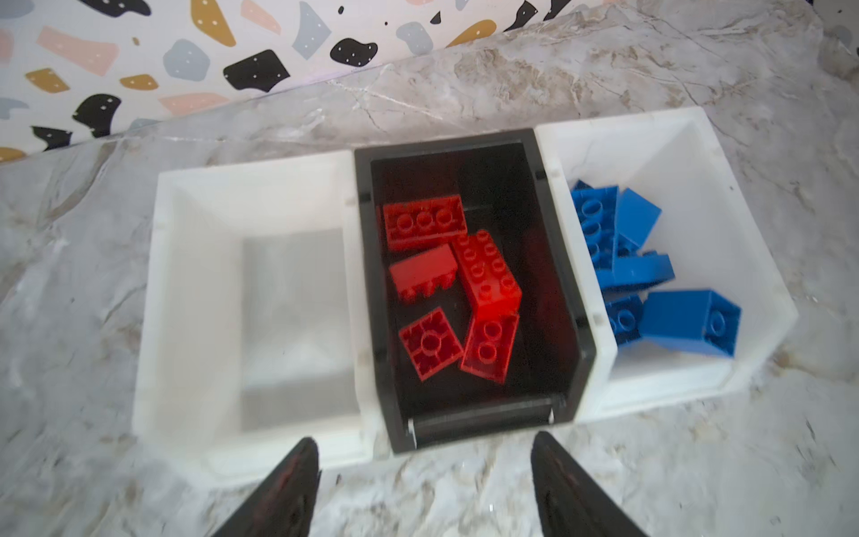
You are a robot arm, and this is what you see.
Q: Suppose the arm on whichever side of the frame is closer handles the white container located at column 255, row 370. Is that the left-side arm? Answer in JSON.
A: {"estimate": "yes"}
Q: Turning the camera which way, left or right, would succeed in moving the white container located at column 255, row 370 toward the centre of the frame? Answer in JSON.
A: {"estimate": "left"}
